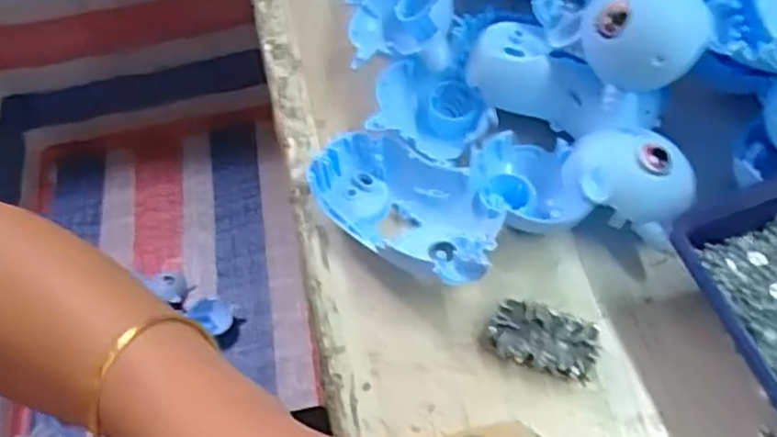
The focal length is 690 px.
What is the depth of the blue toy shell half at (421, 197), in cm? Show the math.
Opposite edges: (310, 161), (496, 246)
True size ~ 11.6 cm
Size in pixels = sqrt((496 - 310)**2 + (246 - 161)**2) = 205 px
Distance = focal length * true size / size in pixels = 690 * 11.6 / 205 = 39.0 cm
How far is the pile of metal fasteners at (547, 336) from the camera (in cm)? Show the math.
Opposite edges: (488, 320), (596, 358)
True size ~ 5.9 cm
Size in pixels = sqrt((596 - 488)**2 + (358 - 320)**2) = 114 px
Distance = focal length * true size / size in pixels = 690 * 5.9 / 114 = 35.7 cm
